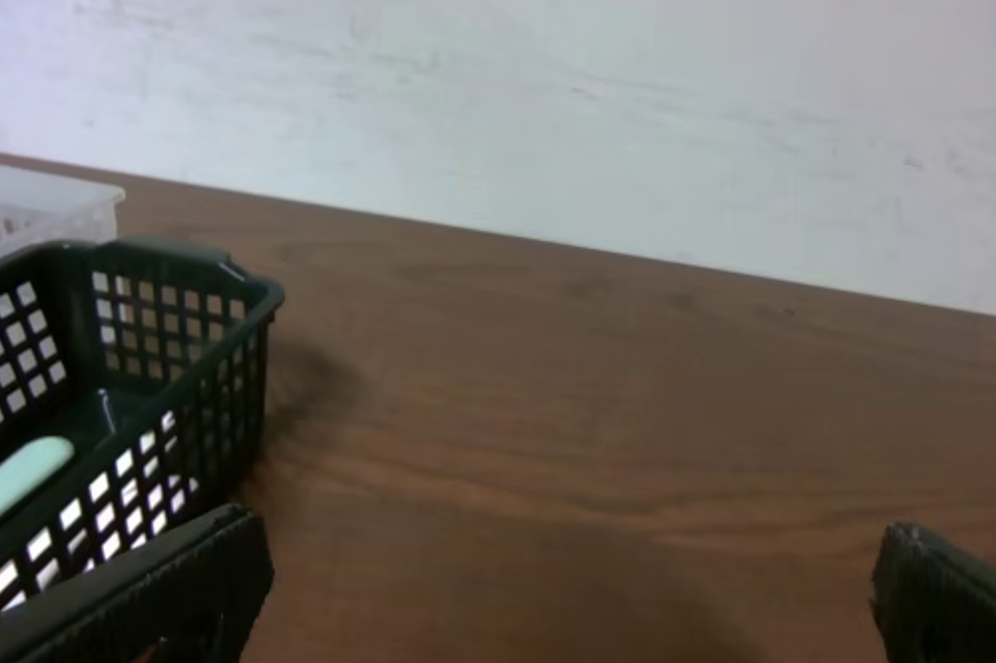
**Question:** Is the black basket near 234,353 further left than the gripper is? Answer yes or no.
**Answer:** Yes

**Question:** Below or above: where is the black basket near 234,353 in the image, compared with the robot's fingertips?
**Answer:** Above

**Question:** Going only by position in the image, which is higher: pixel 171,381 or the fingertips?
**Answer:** Pixel 171,381

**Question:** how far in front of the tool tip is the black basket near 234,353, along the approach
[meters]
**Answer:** 0.170

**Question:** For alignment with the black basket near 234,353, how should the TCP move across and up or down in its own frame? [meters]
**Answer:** left by 0.141, down by 0.051

